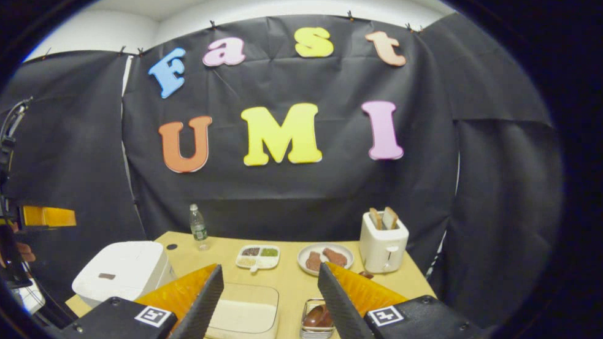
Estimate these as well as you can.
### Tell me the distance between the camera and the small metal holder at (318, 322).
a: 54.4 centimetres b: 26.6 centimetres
b

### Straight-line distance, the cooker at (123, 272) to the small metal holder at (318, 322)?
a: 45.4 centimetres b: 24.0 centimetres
a

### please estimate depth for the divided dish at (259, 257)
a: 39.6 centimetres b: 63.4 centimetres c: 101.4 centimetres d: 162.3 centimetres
b

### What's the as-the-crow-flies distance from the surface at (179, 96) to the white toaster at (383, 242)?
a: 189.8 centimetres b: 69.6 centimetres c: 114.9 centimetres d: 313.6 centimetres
c

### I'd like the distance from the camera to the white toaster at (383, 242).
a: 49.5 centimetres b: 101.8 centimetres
a

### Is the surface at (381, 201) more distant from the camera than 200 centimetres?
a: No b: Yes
a

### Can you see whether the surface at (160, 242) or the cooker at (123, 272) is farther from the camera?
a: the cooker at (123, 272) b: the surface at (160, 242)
b

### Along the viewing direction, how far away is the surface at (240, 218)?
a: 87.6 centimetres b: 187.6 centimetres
a

